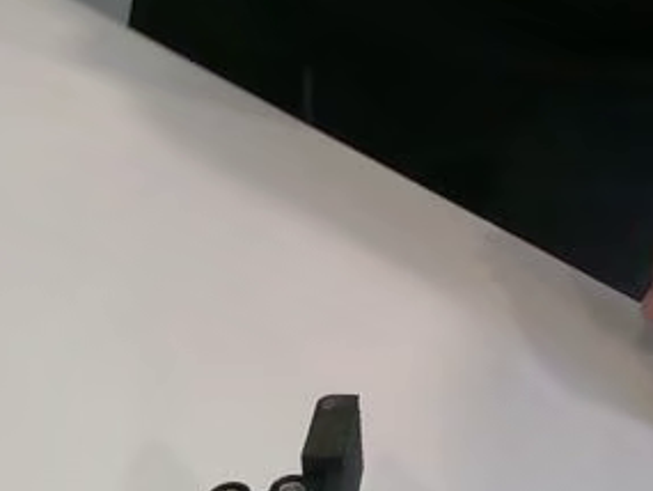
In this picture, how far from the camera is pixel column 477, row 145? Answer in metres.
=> 0.476
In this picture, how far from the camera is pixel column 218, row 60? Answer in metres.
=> 0.534
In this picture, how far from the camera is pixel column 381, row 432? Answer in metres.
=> 0.303
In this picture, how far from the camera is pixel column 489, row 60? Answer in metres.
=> 0.444
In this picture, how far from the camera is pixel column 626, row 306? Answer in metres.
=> 0.397
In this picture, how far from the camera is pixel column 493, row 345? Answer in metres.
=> 0.352
